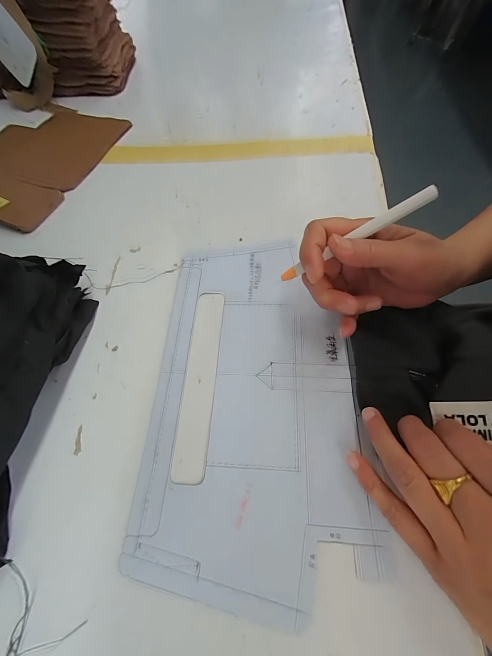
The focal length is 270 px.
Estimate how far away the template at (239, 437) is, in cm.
22.5
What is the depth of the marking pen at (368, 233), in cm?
19.2
